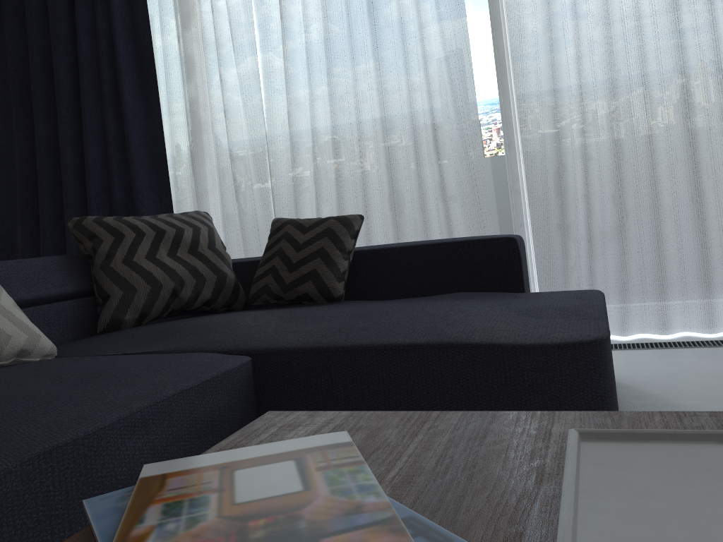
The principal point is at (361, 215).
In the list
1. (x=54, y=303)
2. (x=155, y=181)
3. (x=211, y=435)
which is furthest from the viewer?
(x=155, y=181)

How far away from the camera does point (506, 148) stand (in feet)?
9.60

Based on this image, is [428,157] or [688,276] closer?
[688,276]

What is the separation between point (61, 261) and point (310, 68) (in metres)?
1.54

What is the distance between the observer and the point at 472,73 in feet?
9.48

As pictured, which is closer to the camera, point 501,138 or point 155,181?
point 501,138

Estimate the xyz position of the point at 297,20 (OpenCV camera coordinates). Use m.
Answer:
(-0.33, -1.01, 3.23)

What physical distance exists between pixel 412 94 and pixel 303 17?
721mm

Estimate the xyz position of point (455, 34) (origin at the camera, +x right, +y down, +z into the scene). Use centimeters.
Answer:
(44, -85, 294)

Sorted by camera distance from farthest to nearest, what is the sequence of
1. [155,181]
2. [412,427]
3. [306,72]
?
[155,181], [306,72], [412,427]

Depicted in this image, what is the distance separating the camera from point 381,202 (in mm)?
3100

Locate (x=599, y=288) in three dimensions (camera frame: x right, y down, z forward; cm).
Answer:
(102, 32, 268)

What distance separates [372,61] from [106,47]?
1588 mm

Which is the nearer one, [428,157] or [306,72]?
[428,157]

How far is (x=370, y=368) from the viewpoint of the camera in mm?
1503

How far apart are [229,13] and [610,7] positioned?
6.21ft

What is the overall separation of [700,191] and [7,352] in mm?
2479

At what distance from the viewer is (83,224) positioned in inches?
92.1

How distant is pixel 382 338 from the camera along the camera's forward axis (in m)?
1.54

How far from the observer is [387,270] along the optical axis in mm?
2370

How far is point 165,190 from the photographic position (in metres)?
3.44

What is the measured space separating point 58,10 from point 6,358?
268cm

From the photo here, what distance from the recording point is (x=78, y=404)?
3.84ft
